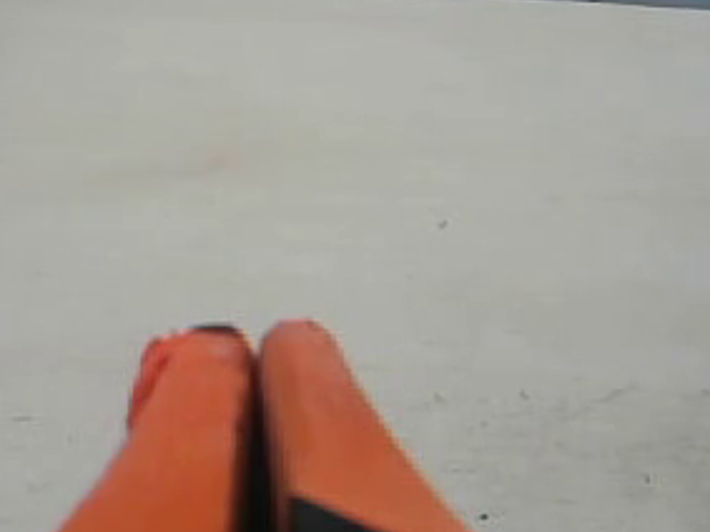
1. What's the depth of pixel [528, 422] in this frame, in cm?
About 40.3 centimeters
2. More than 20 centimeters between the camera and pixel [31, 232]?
Yep
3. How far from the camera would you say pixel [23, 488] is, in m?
About 0.357 meters
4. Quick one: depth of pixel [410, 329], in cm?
About 43.2 centimeters
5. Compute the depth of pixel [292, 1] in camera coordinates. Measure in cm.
About 63.9 centimeters
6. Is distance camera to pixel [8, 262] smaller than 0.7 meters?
Yep
